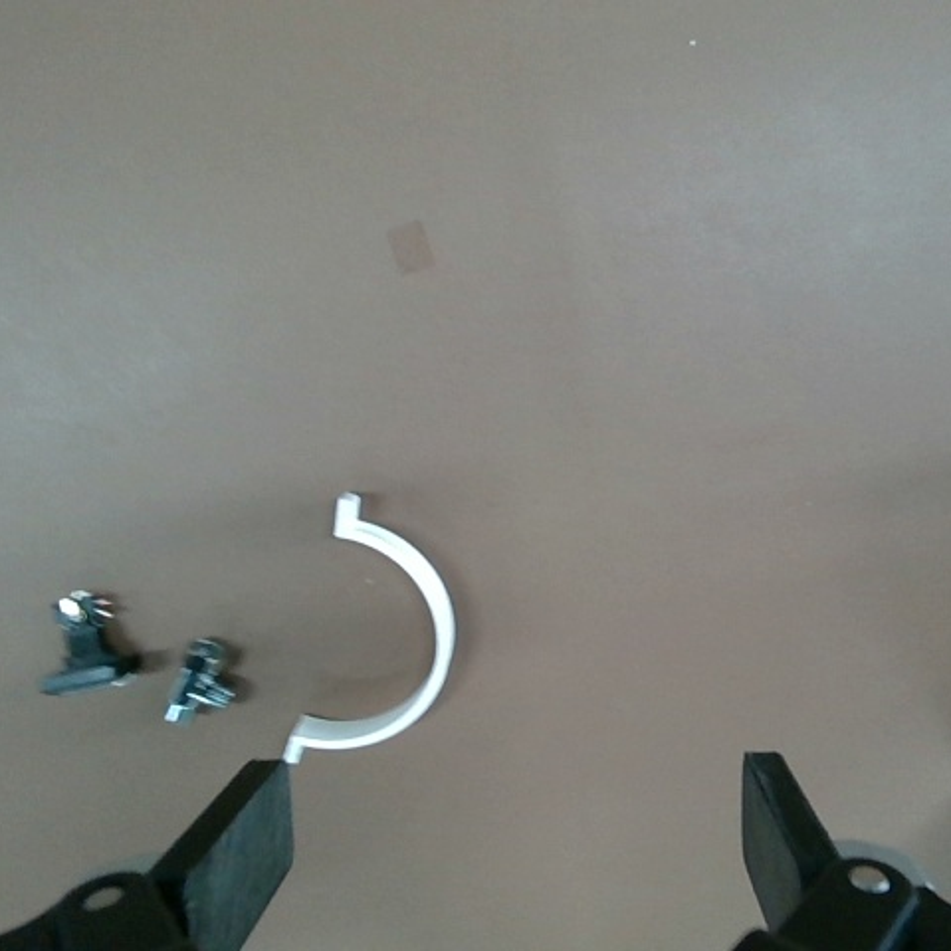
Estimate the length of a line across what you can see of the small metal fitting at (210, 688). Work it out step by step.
Actual size ≈ 3.9 cm
Edge pixels: (180, 676), (235, 698)
Size in pixels = √((235 - 180)² + (698 - 676)²) = 59 px
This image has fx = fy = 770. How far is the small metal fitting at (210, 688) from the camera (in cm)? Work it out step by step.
Depth = focal length × actual size / size in pixels = 770 × 3.9 / 59 = 50.9 cm
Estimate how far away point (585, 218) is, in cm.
48.7
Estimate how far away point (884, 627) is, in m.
0.546
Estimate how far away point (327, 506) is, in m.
0.518
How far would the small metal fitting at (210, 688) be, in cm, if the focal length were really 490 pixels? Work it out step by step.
Depth = focal length × actual size / size in pixels = 490 × 3.9 / 59 = 32.4 cm
